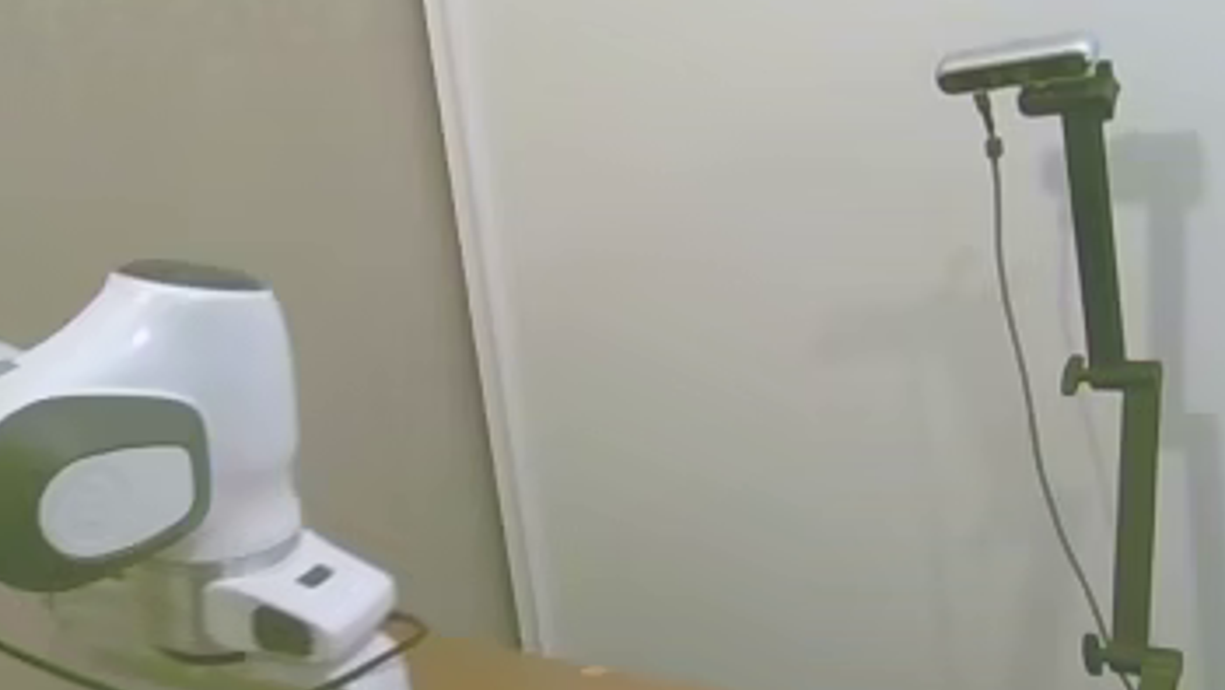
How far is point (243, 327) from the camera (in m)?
0.60
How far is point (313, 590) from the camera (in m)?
0.64
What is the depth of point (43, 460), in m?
0.54
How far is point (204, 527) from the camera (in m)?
0.62
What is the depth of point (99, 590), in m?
0.70
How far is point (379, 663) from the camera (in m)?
0.65
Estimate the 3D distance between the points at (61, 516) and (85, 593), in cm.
16.4
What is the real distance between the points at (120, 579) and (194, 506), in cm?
13.6
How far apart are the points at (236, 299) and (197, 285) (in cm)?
1.9
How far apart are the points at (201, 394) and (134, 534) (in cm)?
6.8
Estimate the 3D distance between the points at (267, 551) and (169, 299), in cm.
12.7
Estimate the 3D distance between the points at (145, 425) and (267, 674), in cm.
16.0
